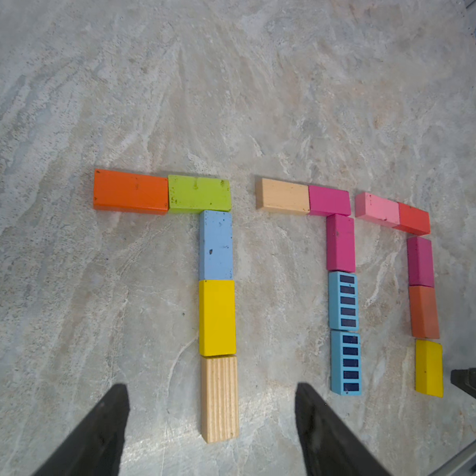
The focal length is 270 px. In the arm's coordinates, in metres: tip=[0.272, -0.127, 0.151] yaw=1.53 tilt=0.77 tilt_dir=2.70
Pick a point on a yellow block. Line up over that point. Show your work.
Yellow block: at (217, 290)
Where the gripper would land: (153, 344)
Offset right in the image ≈ 0.052 m
Offset up in the image ≈ 0.043 m
Image right, in the arm's axes = (cos(yaw), sin(yaw)) = (cos(1.53), sin(1.53)) = (0.041, 0.999)
Image up, in the arm's axes = (-sin(yaw), cos(yaw)) = (-0.999, 0.041)
Move = offset right × image right + offset up × image up = 0.052 × (0.041, 0.999) + 0.043 × (-0.999, 0.041) = (-0.041, 0.054) m
New position = tip + move = (0.272, -0.127) + (-0.041, 0.054) = (0.231, -0.073) m
Length of the move = √((-0.041)² + 0.054²) = 0.068 m
Lined up to begin with (within 0.02 m)? 0.068 ≥ 0.02, so no
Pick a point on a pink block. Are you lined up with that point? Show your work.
Pink block: at (341, 243)
Where the gripper would land: (153, 344)
Offset right in the image ≈ 0.203 m
Offset up in the image ≈ 0.093 m
Image right, in the arm's axes = (cos(yaw), sin(yaw)) = (cos(1.53), sin(1.53)) = (0.041, 0.999)
Image up, in the arm's axes = (-sin(yaw), cos(yaw)) = (-0.999, 0.041)
Move = offset right × image right + offset up × image up = 0.203 × (0.041, 0.999) + 0.093 × (-0.999, 0.041) = (-0.085, 0.207) m
New position = tip + move = (0.272, -0.127) + (-0.085, 0.207) = (0.187, 0.080) m
Length of the move = √((-0.085)² + 0.207²) = 0.224 m
Lined up (within 0.02 m)? 0.224 ≥ 0.02, so no
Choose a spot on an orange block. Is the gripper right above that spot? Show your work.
Orange block: at (124, 192)
Where the gripper would land: (153, 344)
Offset right in the image ≈ -0.032 m
Offset up in the image ≈ 0.117 m
Image right, in the arm's axes = (cos(yaw), sin(yaw)) = (cos(1.53), sin(1.53)) = (0.041, 0.999)
Image up, in the arm's axes = (-sin(yaw), cos(yaw)) = (-0.999, 0.041)
Move = offset right × image right + offset up × image up = -0.032 × (0.041, 0.999) + 0.117 × (-0.999, 0.041) = (-0.118, -0.027) m
New position = tip + move = (0.272, -0.127) + (-0.118, -0.027) = (0.154, -0.154) m
Length of the move = √((-0.118)² + (-0.027)²) = 0.121 m
Lined up (within 0.02 m)? 0.121 ≥ 0.02, so no
